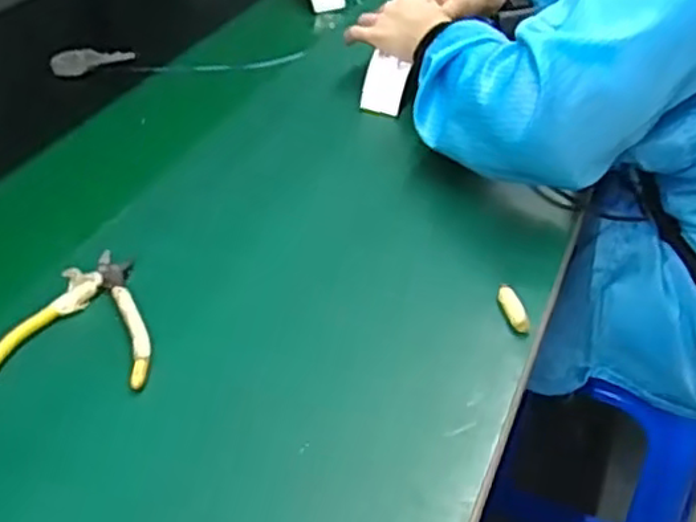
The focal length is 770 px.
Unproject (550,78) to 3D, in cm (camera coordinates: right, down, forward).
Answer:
(16.7, -14.9, 63.0)

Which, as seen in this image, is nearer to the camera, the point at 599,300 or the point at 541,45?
the point at 541,45

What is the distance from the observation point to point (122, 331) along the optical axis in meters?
0.60

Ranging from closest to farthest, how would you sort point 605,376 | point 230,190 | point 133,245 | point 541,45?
point 541,45 < point 133,245 < point 230,190 < point 605,376

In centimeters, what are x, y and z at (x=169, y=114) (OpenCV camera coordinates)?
(-18.2, -15.1, 87.6)

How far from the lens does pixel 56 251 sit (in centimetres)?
67.2

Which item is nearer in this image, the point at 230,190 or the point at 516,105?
the point at 516,105

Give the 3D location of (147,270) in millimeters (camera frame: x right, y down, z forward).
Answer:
(-160, 10, 669)

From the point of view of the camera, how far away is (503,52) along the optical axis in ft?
2.24

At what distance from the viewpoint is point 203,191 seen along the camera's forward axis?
770 mm

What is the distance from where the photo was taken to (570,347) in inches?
34.62

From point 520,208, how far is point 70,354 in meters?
0.41

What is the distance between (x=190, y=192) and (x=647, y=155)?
445 mm

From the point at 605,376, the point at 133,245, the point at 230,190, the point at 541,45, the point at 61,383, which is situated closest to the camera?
the point at 61,383

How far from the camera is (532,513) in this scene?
1.01 metres

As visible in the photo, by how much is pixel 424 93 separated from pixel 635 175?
0.32 metres

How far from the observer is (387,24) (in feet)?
2.93

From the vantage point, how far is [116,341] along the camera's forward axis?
1.954 feet

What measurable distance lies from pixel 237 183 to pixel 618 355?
0.50 m

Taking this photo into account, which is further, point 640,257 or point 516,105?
point 640,257

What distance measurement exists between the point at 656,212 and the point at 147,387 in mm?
613

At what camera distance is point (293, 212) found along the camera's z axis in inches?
29.88

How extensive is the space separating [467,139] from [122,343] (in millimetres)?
335
